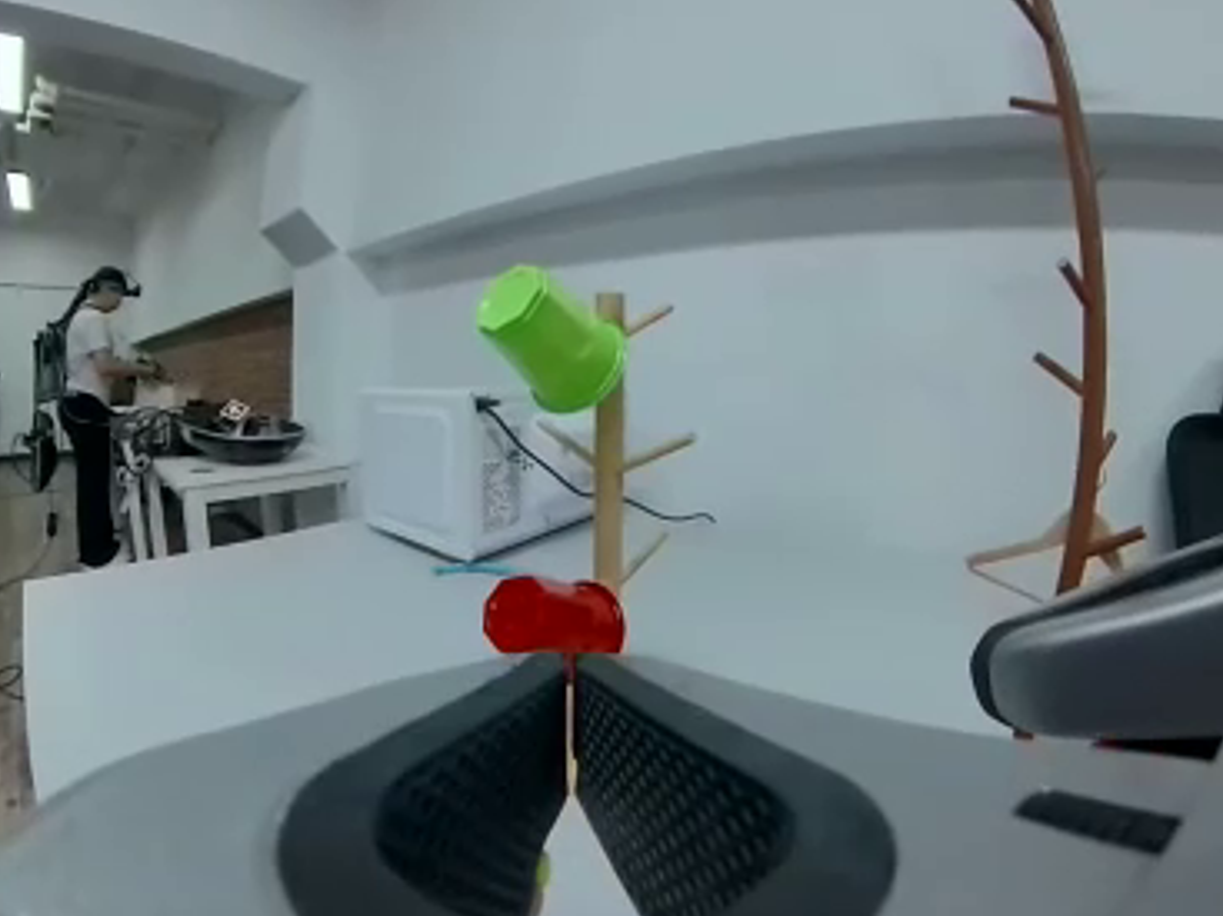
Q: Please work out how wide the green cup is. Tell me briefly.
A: From the image, the width of the green cup is estimated at 5.4 centimetres.
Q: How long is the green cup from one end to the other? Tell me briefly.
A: The overall length of the green cup works out to 9.3 centimetres.
